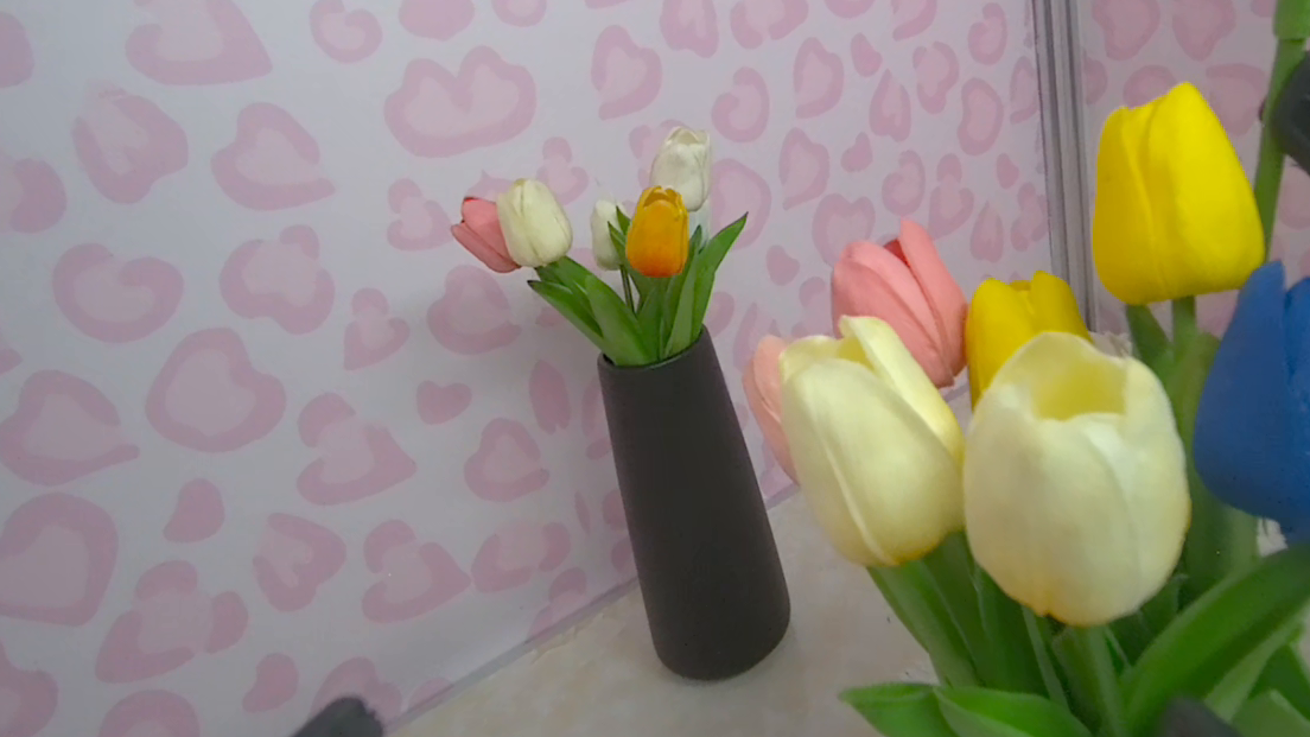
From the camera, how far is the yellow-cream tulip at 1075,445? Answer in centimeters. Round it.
11 centimeters
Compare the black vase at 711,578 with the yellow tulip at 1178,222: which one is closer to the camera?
The yellow tulip
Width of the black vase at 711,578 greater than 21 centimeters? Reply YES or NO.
NO
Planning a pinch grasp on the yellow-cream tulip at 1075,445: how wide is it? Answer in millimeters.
32 millimeters
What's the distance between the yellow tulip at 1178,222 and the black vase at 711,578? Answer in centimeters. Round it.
40 centimeters
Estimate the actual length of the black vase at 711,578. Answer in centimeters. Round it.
20 centimeters
